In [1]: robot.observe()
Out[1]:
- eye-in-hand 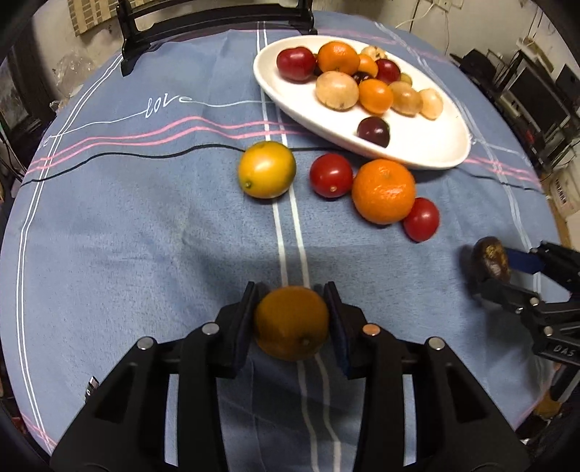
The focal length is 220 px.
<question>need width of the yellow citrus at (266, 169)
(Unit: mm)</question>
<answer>36 mm.</answer>
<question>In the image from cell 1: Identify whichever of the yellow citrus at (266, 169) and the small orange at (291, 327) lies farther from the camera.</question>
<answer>The yellow citrus.</answer>
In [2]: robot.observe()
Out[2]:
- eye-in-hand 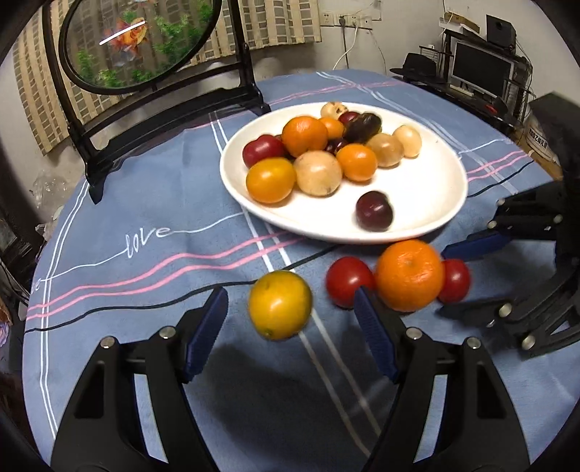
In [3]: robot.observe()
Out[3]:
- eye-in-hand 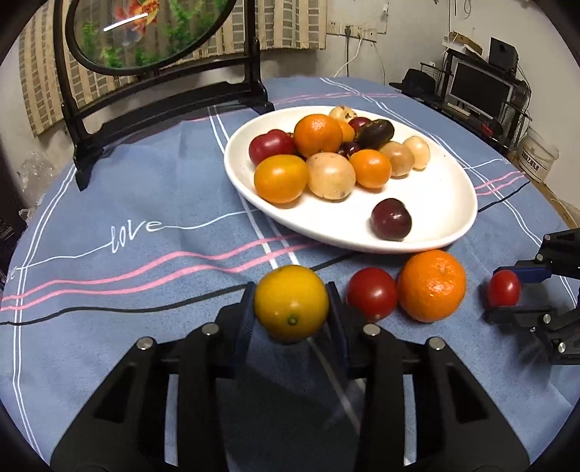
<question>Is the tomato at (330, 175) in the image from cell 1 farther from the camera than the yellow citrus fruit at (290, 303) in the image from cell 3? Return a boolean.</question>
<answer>True</answer>
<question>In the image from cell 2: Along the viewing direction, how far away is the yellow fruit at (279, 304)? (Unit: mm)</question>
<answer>110 mm.</answer>
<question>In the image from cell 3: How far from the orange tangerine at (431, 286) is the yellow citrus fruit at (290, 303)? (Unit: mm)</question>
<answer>75 mm.</answer>
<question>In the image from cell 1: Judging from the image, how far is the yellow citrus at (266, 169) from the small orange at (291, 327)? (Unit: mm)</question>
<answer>88 mm.</answer>
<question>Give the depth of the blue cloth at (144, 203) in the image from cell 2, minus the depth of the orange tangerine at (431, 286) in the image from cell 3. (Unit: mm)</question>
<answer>130 mm.</answer>
